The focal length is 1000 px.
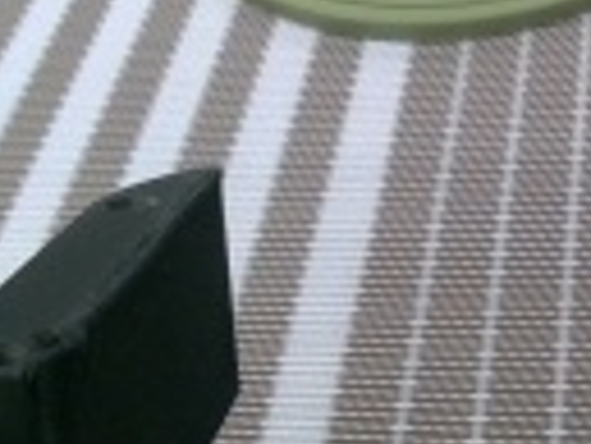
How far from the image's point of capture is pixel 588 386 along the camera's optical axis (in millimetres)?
157

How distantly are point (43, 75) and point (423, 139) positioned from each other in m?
0.097

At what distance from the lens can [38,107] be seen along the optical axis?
24.1 centimetres

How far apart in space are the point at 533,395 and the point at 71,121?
0.125 metres

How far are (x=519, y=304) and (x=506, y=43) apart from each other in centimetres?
6.4

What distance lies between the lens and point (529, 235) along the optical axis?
178 mm

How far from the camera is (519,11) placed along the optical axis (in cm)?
20.5

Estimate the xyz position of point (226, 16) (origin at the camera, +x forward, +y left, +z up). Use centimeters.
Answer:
(24.0, 1.5, 4.8)

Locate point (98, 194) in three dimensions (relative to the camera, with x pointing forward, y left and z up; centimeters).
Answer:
(21.9, 3.9, 0.6)

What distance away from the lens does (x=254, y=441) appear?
17.3cm

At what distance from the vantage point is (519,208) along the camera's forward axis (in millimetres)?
182

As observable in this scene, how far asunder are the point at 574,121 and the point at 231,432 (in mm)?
85

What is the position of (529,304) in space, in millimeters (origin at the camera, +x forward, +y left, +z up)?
(169, -40, -14)

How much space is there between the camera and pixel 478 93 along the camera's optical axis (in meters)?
0.201

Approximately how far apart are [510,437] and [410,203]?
52 mm

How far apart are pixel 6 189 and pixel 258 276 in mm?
66

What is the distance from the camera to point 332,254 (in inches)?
7.48

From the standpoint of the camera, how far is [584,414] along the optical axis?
0.509 feet
